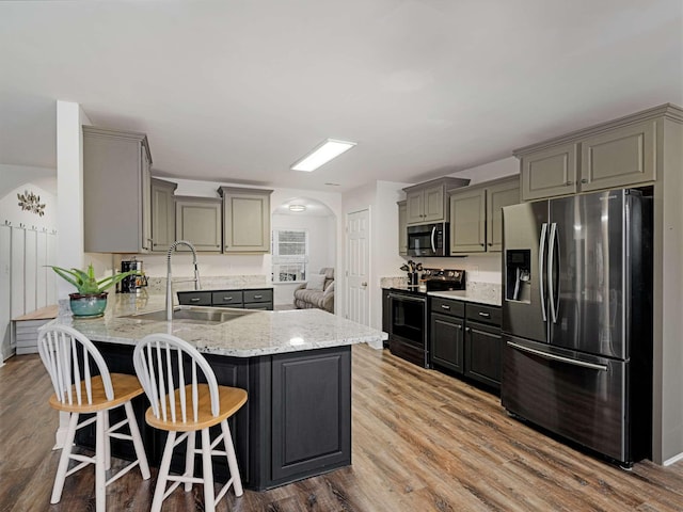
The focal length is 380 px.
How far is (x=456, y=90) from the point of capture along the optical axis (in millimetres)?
2420

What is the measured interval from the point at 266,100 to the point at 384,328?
11.6 ft

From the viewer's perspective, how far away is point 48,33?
1821 mm

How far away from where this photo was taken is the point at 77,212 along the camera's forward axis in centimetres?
265

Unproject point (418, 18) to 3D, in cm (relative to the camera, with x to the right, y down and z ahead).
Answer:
(34, -106, 169)

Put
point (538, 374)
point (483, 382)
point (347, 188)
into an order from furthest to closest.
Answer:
point (347, 188), point (483, 382), point (538, 374)

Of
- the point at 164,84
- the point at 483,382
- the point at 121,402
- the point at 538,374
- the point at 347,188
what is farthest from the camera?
the point at 347,188

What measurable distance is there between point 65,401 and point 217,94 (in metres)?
1.98

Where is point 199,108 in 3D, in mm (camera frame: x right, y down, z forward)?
(-1021, -1059, 2727)

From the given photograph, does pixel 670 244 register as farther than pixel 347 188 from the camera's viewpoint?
No

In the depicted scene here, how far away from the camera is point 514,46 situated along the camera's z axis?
1914 mm

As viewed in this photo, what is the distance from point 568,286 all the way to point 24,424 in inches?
164

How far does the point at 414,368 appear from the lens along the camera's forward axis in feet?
14.6

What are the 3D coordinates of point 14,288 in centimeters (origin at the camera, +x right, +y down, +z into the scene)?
(-427, 43, 497)

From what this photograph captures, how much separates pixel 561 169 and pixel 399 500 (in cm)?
258

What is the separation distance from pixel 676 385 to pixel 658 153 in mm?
1513

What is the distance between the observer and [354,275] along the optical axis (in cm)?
589

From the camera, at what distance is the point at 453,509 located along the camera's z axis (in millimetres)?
1983

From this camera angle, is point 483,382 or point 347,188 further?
point 347,188

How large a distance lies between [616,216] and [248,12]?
2.39 meters

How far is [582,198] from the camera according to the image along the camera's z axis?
255 centimetres

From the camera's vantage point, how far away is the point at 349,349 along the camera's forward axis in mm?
2268

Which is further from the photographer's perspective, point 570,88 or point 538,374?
point 538,374
